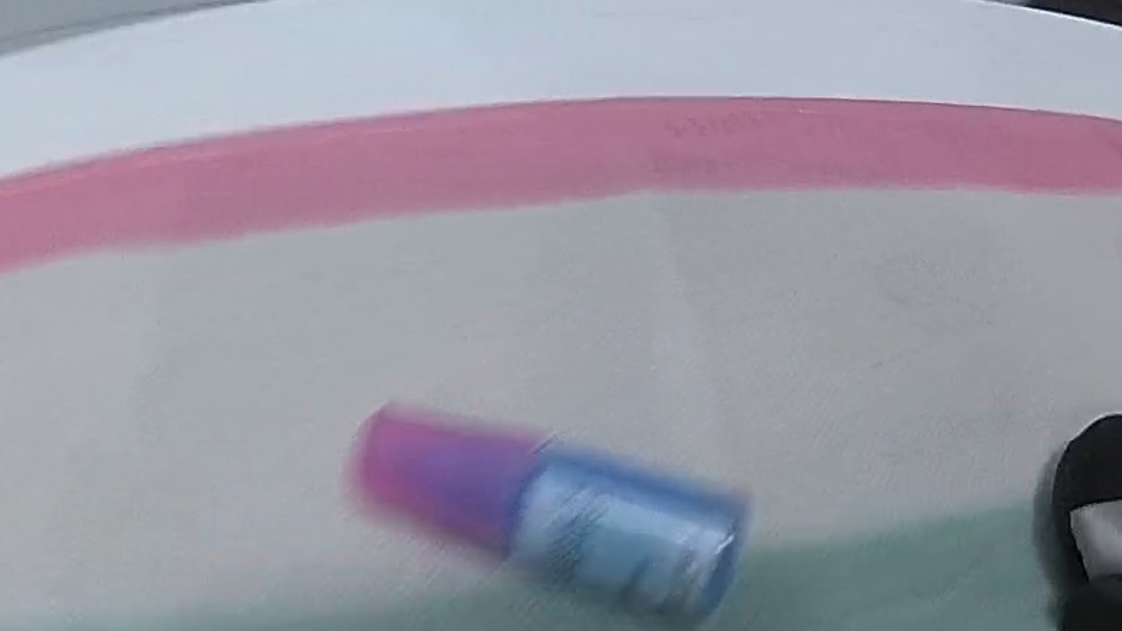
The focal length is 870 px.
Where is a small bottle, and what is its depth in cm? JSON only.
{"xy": [583, 520], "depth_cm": 11.8}
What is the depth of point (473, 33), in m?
0.205
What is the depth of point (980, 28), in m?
0.217
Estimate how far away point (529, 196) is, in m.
0.173
